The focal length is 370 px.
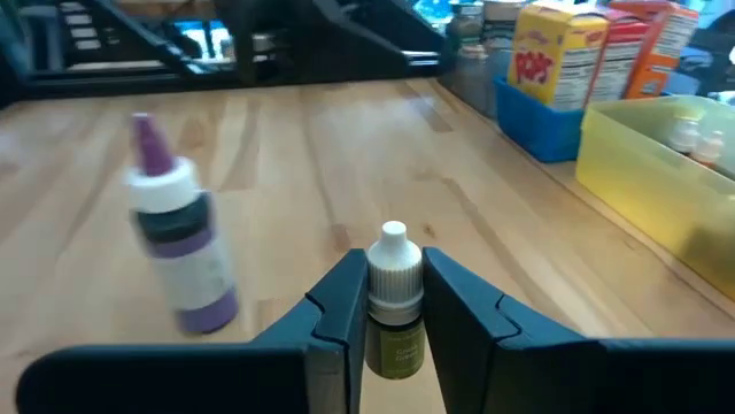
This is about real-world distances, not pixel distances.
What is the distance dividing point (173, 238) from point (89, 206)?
0.641ft

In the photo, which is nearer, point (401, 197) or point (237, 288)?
point (237, 288)

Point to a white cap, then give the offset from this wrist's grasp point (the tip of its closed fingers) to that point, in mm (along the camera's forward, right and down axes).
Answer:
(392, 301), offset (-15, -4, 5)

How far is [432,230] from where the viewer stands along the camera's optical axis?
28.2 centimetres

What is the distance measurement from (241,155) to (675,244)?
37.1 centimetres

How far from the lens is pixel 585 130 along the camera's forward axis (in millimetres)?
318

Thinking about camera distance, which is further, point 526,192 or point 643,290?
point 526,192

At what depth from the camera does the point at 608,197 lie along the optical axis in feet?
1.017

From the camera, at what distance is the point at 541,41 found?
13.37 inches

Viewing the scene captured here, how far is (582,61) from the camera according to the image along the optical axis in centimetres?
32.3

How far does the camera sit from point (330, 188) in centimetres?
33.0

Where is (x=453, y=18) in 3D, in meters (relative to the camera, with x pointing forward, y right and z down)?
(0.519, 0.124, -0.263)

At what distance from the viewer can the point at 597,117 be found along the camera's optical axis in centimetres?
30.1

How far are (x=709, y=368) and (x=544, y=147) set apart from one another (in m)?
0.361

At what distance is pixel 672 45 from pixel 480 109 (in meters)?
0.191

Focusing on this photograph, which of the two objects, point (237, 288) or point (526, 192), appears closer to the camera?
point (237, 288)

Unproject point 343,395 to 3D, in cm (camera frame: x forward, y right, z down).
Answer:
(5.6, -0.3, 2.8)

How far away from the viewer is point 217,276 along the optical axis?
7.61 inches
